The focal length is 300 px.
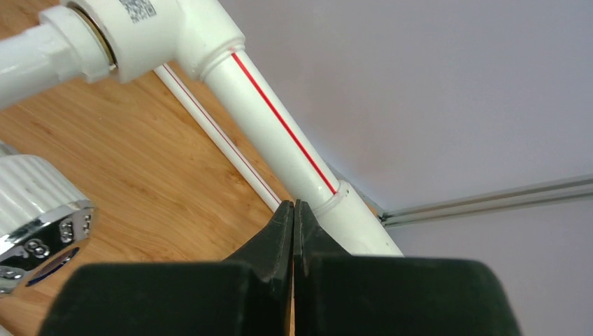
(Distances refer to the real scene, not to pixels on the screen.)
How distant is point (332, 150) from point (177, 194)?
351 millimetres

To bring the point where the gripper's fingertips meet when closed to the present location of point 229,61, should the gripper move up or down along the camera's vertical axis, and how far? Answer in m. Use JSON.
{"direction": "up", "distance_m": 0.065}

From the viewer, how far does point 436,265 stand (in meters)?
0.034

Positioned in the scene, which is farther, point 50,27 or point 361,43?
point 361,43

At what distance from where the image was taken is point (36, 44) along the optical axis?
99 millimetres

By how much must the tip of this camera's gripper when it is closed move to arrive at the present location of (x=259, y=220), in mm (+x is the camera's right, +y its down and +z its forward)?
(-59, 83, 416)

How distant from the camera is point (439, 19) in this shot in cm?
39.9

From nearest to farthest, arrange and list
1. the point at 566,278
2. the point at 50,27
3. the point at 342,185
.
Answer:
the point at 50,27 < the point at 342,185 < the point at 566,278

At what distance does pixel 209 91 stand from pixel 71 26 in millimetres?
489

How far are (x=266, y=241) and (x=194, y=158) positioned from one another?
0.467m

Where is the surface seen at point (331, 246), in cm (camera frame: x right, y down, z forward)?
(1.1, 2.2, 8.4)

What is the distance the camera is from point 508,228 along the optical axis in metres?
0.558

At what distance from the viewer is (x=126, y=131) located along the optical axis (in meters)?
0.470

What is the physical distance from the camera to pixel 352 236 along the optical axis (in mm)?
146

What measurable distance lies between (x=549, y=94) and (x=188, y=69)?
505 mm

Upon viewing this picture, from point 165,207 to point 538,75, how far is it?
0.577 metres

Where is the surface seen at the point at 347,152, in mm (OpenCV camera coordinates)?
(122, -30, 673)

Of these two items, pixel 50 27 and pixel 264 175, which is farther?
pixel 264 175

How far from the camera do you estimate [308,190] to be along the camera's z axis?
0.486ft

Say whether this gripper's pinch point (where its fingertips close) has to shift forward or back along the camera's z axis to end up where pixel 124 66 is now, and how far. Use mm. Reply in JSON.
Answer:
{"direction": "back", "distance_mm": 33}

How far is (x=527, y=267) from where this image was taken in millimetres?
494

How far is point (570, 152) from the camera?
1.559 ft

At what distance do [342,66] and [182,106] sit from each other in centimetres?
28.9

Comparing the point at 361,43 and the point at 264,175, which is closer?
the point at 361,43

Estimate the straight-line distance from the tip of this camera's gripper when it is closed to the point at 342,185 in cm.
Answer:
3.2

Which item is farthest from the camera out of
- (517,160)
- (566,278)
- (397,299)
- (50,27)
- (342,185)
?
(517,160)

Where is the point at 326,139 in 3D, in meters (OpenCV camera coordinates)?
(0.072, -0.059, 0.666)
